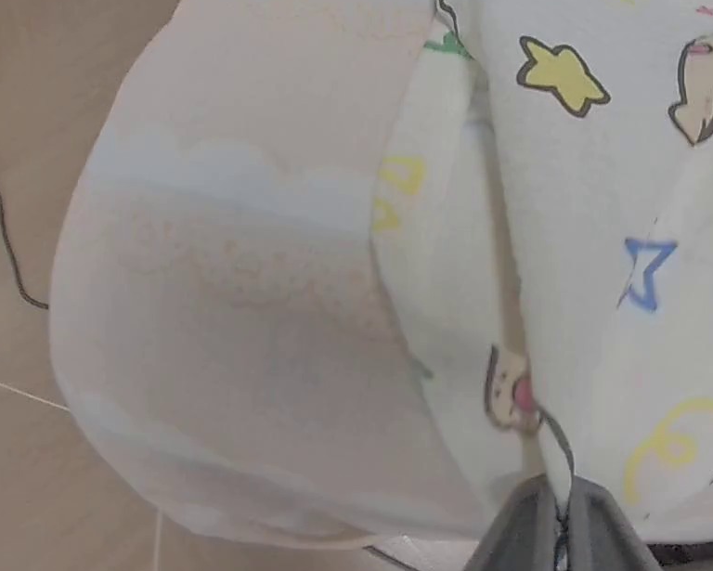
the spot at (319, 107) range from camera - 12.3cm
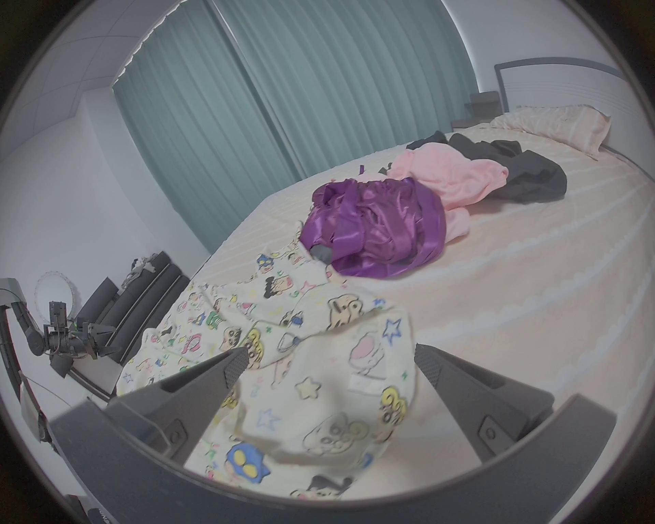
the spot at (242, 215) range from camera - 178.2cm
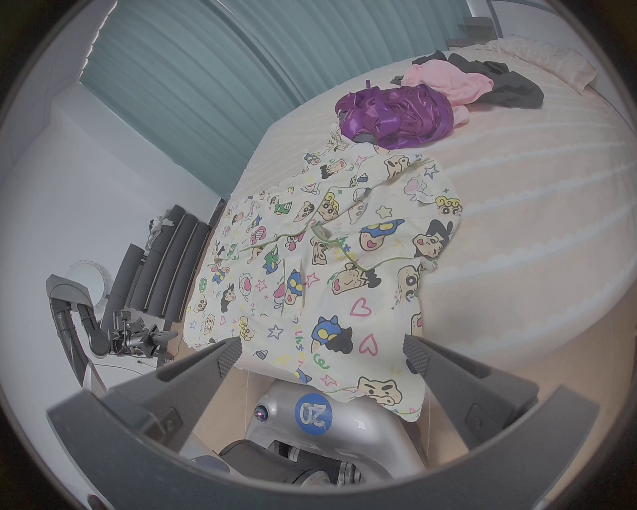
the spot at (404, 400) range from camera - 13.1cm
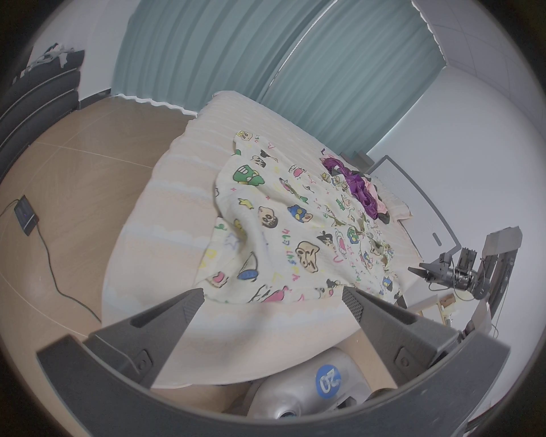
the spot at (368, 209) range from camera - 57.8cm
